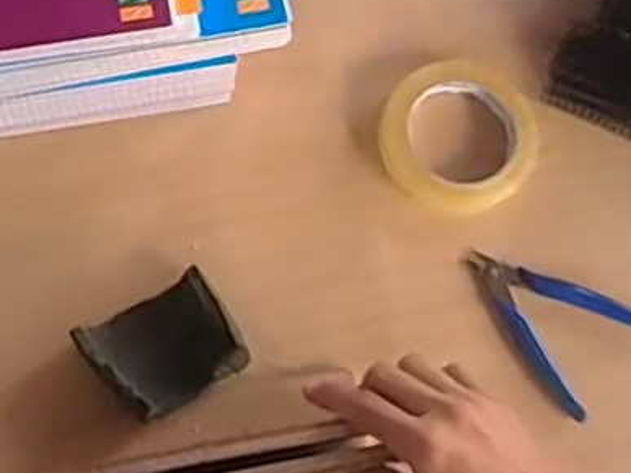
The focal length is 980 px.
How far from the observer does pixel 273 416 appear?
623 mm

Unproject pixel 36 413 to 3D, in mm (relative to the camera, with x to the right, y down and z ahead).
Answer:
(-182, 116, 631)

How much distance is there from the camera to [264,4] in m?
0.588

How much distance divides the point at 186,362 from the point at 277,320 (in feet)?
0.258

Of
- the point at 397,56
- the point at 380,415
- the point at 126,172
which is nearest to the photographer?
the point at 380,415

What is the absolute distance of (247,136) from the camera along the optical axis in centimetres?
70.5

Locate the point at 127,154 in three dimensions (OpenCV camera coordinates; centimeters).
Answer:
(-13.4, -5.9, 68.9)

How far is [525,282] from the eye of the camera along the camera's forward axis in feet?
2.264

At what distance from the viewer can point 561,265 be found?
0.699 metres

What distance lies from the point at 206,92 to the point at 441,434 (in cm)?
30.0

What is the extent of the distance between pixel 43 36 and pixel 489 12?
1.173ft

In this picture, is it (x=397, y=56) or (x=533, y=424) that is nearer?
(x=533, y=424)

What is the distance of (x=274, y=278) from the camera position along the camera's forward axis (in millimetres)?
676

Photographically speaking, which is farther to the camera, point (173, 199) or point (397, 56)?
point (397, 56)

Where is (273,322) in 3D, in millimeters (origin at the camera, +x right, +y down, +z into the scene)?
(-29, 58, 670)

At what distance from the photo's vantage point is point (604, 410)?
0.679 m

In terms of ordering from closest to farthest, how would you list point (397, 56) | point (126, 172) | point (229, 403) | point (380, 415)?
1. point (380, 415)
2. point (229, 403)
3. point (126, 172)
4. point (397, 56)

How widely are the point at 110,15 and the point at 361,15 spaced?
0.247 meters

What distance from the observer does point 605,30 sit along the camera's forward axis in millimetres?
720

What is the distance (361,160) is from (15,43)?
25.9cm

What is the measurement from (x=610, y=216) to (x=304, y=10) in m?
0.269

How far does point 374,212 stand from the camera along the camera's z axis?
688mm

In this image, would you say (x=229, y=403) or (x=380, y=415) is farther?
(x=229, y=403)
